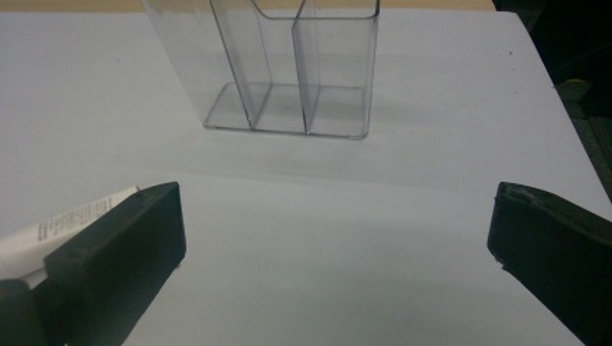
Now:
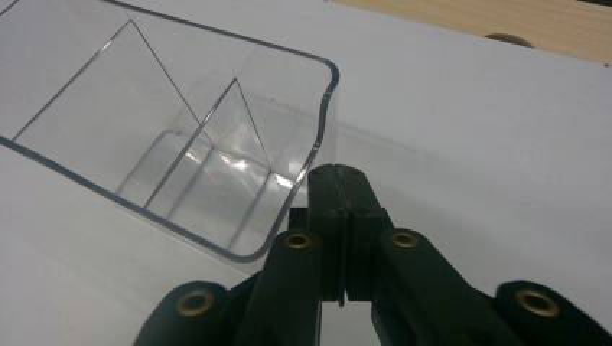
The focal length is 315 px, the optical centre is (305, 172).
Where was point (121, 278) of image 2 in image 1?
[0, 166]
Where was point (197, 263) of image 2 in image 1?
[58, 145]
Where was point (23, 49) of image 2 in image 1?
out of view
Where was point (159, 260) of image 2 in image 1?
[30, 150]
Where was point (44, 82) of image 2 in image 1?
out of view
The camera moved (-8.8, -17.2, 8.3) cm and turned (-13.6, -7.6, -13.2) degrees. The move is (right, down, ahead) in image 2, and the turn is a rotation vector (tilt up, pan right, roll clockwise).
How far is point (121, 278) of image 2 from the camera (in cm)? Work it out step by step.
Same point in image 1: (0, 166)
Lens distortion: small
Corrected for the turn = (0, 166) rotated by (13.6, 7.6, 13.2) degrees = (75, 32)
Shift in y = 32 − 278 = -246 px
Pixels from centre = 32 − 172 = -140 px
Depth = (focal length × move down − pixels from centre × move ahead) ÷ shift = (315 × (-17.2) − (-140) × 8.3) ÷ (-246) = (-5418 − (-1162)) ÷ (-246) = -4256 ÷ (-246) = 17.3 cm
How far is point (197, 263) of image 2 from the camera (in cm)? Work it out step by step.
Same point in image 1: (58, 145)
Lens distortion: small
Corrected for the turn = (58, 145) rotated by (13.6, 7.6, 13.2) degrees = (126, 22)
Shift in y = 22 − 263 = -241 px
Pixels from centre = 22 − 172 = -150 px
Depth = (focal length × move down − pixels from centre × move ahead) ÷ shift = (315 × (-17.2) − (-150) × 8.3) ÷ (-241) = (-5418 − (-1245)) ÷ (-241) = -4173 ÷ (-241) = 17.3 cm
